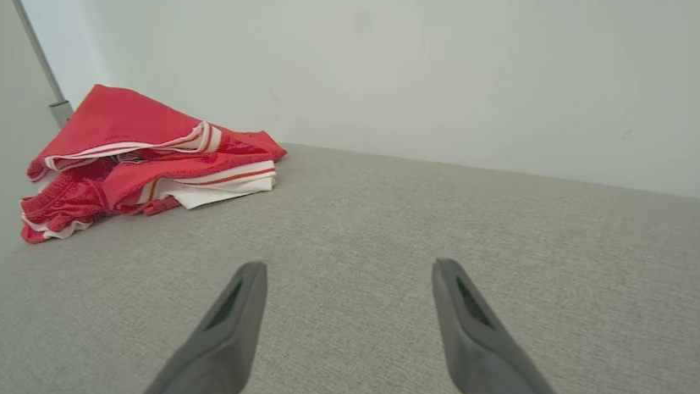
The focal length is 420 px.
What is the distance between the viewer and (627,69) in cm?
47.9

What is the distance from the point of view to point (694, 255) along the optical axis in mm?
266

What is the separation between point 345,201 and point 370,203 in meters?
0.025

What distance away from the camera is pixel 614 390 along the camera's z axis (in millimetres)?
187

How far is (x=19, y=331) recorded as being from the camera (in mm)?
311

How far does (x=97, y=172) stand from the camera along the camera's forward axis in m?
0.439

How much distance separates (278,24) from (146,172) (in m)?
0.430

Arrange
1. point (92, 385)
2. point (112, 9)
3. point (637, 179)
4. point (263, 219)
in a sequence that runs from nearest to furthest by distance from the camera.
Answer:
point (92, 385)
point (263, 219)
point (637, 179)
point (112, 9)

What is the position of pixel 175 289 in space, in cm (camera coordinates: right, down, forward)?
(-13.2, 7.0, 31.0)

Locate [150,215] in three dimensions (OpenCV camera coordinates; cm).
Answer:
(-20.8, 2.0, 43.2)

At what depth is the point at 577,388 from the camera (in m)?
0.191

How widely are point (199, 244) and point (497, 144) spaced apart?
0.438 metres

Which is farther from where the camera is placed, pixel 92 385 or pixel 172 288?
pixel 172 288

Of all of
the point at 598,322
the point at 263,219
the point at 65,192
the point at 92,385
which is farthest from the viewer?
the point at 65,192

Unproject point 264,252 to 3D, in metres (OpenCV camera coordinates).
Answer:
(-0.069, 0.044, 0.330)

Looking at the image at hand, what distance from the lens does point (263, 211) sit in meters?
0.394

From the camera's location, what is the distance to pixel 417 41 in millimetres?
606

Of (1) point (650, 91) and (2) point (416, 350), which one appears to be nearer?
(2) point (416, 350)

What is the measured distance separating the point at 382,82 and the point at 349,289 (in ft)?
1.520

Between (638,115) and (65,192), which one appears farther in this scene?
(638,115)

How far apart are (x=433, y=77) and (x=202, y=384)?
0.601 m

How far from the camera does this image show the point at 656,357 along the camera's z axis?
0.198 meters

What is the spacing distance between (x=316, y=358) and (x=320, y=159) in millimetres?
323
